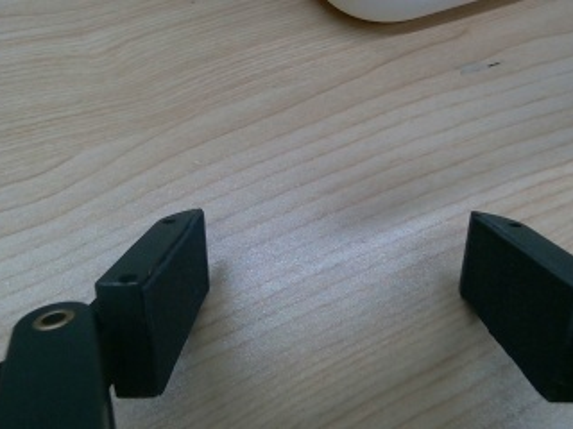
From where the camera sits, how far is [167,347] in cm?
7.0

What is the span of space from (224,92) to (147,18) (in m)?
0.056

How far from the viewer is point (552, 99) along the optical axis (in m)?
0.137

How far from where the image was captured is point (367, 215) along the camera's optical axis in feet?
0.382

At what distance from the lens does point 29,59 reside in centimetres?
15.3

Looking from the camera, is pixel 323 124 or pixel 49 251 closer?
pixel 49 251

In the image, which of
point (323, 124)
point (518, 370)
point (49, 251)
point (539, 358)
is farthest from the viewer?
point (323, 124)

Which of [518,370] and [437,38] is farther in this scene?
[437,38]

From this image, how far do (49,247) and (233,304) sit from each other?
57mm

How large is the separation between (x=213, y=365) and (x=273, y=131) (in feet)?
0.250

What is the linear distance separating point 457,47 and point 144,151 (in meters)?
0.126

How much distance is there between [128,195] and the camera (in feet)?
0.400

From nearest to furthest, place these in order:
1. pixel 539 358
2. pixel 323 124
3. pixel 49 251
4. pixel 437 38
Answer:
pixel 539 358 < pixel 49 251 < pixel 323 124 < pixel 437 38

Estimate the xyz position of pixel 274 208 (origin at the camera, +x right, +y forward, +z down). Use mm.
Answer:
(-3, 118, -2)

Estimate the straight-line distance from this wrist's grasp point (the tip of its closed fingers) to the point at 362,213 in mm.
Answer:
13

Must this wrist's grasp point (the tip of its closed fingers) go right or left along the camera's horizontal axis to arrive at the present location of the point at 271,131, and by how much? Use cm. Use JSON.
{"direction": "left", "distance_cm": 1.8}

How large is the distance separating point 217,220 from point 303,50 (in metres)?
0.079

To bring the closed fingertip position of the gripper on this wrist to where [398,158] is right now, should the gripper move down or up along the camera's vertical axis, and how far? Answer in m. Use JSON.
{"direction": "up", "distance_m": 0.026}

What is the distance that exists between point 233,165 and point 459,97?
85 millimetres

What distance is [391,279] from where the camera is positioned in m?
0.107

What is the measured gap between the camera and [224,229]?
0.379ft

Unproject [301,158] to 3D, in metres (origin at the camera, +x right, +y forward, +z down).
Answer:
(0.005, 0.127, -0.018)

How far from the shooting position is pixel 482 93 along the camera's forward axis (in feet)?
0.457

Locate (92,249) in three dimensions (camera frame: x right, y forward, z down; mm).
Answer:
(-56, 113, 10)

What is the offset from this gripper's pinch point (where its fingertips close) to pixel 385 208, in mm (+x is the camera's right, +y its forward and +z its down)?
(17, 4, -9)

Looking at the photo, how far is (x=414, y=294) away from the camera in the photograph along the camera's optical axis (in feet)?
0.343

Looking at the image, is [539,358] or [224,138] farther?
[224,138]
